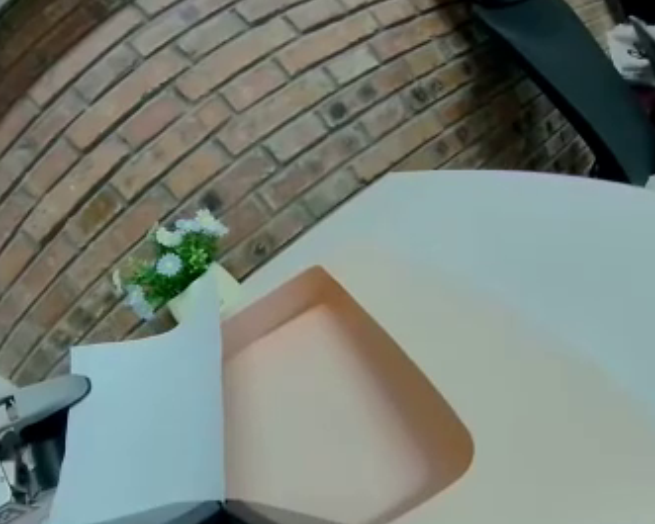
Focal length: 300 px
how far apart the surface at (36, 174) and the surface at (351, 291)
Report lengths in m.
approx. 0.547 metres
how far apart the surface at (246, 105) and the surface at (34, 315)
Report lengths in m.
approx. 0.549 metres
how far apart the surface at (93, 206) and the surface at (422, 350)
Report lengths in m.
approx. 0.533 metres
